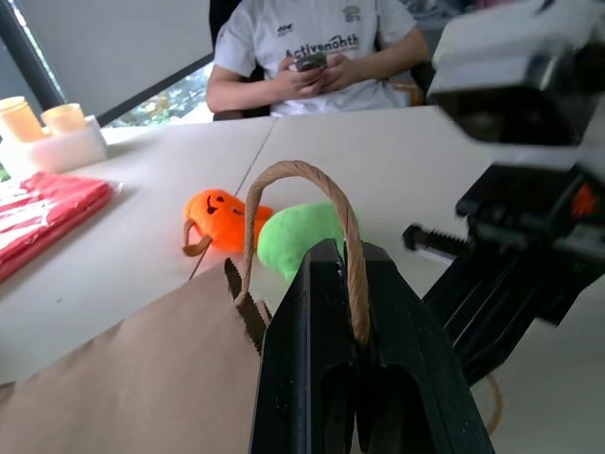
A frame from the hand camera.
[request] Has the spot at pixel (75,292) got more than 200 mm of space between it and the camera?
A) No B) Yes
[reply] B)
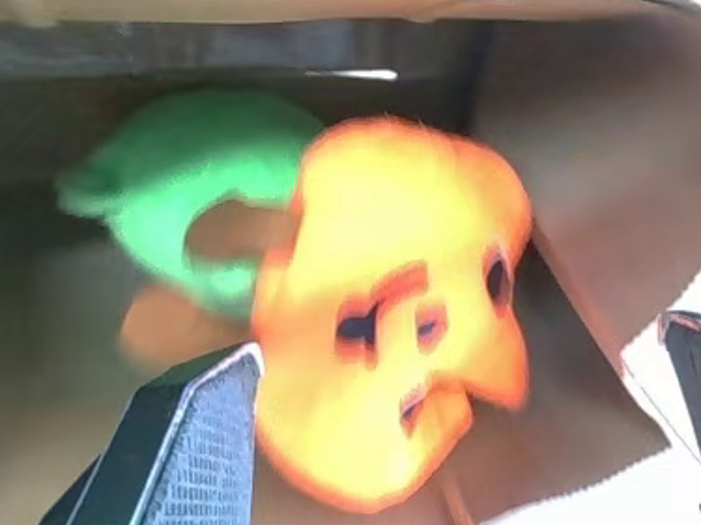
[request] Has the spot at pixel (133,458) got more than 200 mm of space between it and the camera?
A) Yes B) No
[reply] B)
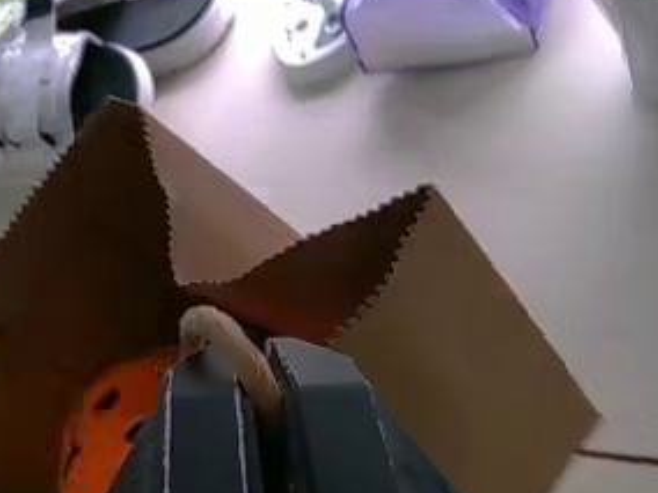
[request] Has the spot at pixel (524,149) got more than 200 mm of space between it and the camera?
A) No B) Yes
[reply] B)
